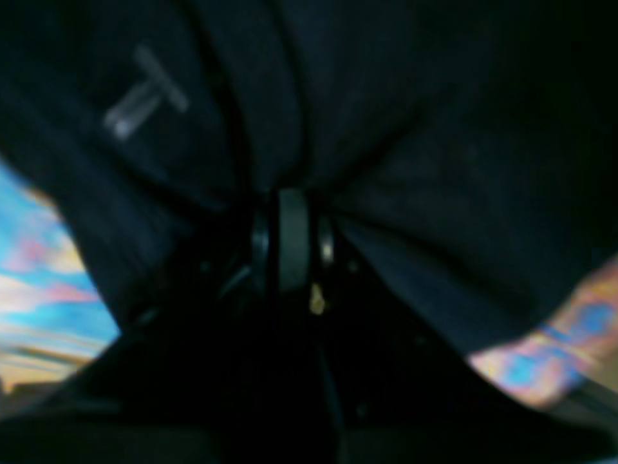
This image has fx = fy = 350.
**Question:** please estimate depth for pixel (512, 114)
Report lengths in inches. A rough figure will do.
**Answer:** 5

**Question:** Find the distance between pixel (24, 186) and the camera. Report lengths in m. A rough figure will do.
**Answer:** 0.10

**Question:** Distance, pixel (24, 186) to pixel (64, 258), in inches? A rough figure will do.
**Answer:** 1

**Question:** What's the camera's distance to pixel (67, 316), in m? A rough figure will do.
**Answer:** 0.11

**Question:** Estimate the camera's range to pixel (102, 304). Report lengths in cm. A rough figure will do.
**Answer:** 11

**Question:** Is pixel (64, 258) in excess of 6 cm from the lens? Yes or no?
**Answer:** yes

